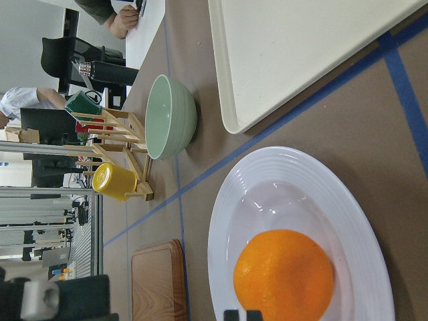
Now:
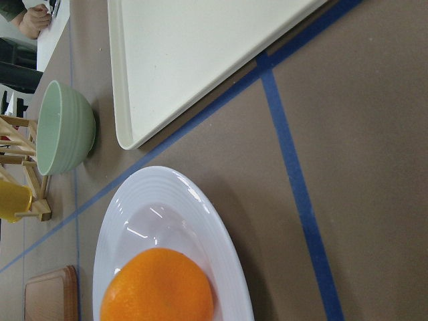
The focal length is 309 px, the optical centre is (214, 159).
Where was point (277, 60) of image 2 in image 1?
[404, 39]
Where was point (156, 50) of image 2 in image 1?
[261, 39]
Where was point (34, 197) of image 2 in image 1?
[138, 180]
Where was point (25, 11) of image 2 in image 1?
[115, 13]
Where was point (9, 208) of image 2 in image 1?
[119, 189]
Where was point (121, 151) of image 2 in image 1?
[225, 136]
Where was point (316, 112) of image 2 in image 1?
out of view
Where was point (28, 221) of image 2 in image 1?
[130, 202]
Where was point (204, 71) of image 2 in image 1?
[317, 55]
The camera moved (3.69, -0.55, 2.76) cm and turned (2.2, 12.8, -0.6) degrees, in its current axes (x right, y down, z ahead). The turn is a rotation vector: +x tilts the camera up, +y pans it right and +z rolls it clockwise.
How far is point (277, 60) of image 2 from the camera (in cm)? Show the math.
In image 1: (404, 39)
Lens distortion: small
Corrected for the turn = (404, 39) rotated by (-2.2, -12.8, 0.6) degrees = (318, 65)
Shift in x = 318 - 277 = 41 px
Pixels from centre = 318 - 214 = 104 px
Depth = (focal length * move right - pixels from centre * move ahead) / shift = (309 * 3.69 - 104 * 2.76) / 41 = (1140.21 - 287.04) / 41 = 853.17 / 41 = 20.8 cm
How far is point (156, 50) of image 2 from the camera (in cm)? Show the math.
In image 1: (261, 39)
Lens distortion: small
Corrected for the turn = (261, 39) rotated by (-2.2, -12.8, 0.6) degrees = (193, 54)
Shift in x = 193 - 156 = 37 px
Pixels from centre = 193 - 214 = -21 px
Depth = (focal length * move right - pixels from centre * move ahead) / shift = (309 * 3.69 - (-21) * 2.76) / 37 = (1140.21 - (-57.96)) / 37 = 1198.17 / 37 = 32.4 cm
